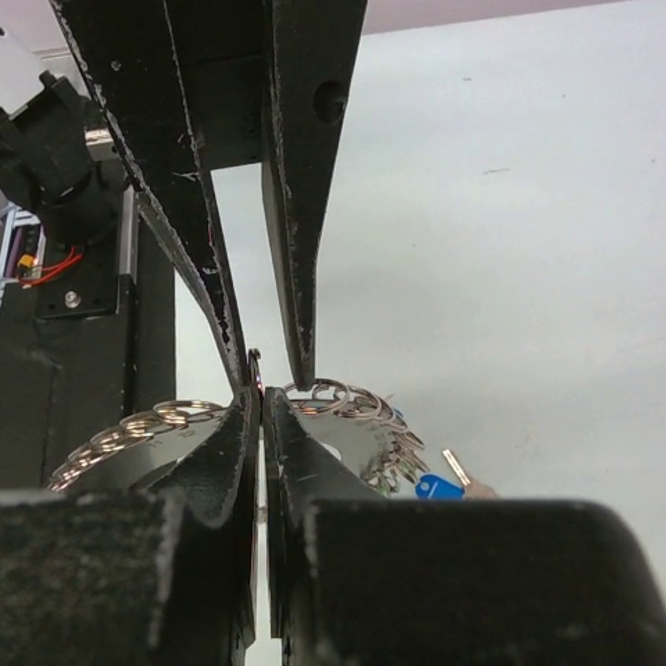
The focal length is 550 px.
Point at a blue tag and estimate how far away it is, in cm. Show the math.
Position in the image: (432, 486)
Edges: (415, 487), (458, 487)
Size in the image = 458 - 415 = 43 px
True size ≈ 2.9 cm
Depth = focal length * true size / size in the image = 550 * 2.9 / 43 = 37.1 cm
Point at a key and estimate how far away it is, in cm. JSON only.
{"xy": [469, 486], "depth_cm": 37.4}
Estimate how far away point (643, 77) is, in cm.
56.7
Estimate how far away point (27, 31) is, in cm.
65.4
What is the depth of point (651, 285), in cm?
44.3
